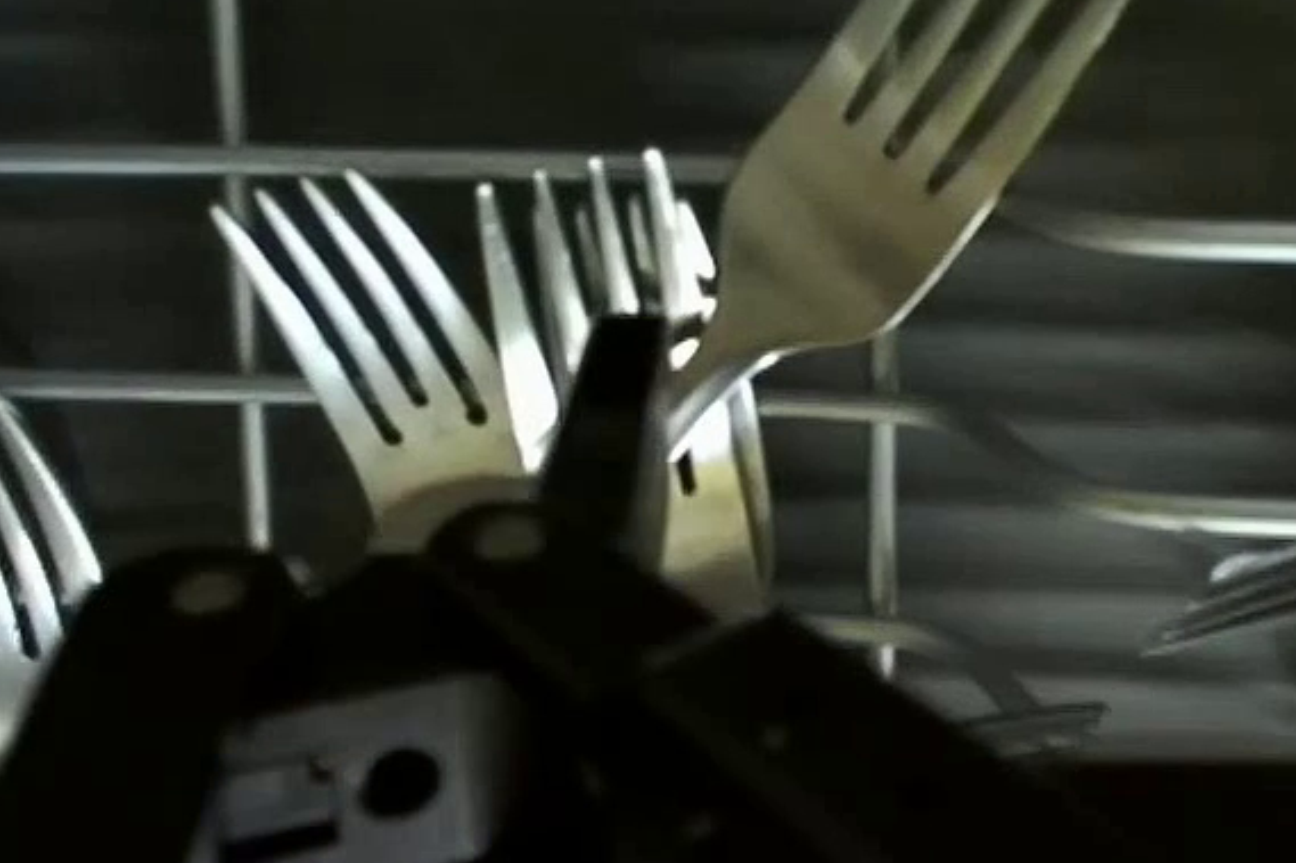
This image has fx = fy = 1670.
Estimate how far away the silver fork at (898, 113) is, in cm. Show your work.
Physical size ~ 2.6 cm
Edge pixels: (821, 59), (1004, 187)
Size in the image = sqrt((1004 - 821)**2 + (187 - 59)**2) = 223 px
Depth = focal length * physical size / size in the image = 1670 * 2.6 / 223 = 19.5 cm
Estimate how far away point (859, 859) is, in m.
0.08
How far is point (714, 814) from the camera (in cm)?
8.8
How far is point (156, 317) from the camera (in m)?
0.23
